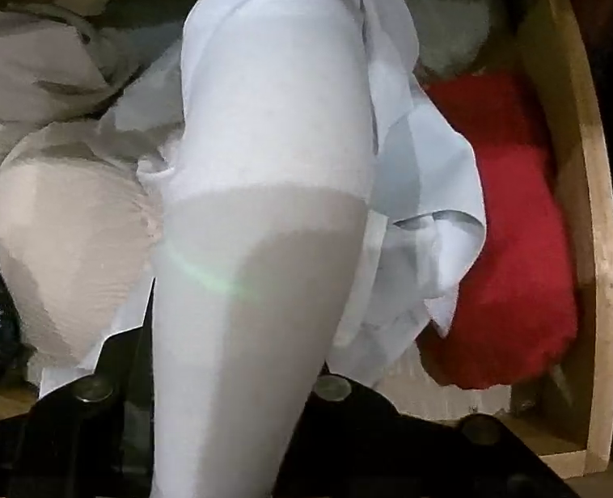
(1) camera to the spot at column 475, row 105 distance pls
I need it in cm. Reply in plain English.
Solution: Estimated at 20.1 cm.
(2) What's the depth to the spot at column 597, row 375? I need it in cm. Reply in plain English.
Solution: Its depth is about 14.8 cm.
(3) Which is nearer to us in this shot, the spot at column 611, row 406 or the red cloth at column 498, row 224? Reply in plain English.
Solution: That would be the spot at column 611, row 406.
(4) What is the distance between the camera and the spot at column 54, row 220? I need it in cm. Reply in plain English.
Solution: That's 21.6 cm.
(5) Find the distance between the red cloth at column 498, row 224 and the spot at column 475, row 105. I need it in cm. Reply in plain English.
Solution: approx 5.6 cm
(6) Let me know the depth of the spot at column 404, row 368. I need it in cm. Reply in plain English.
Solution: It's roughly 23.1 cm from the lens.
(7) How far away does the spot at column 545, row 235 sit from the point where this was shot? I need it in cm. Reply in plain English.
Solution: 17.2 cm or so.
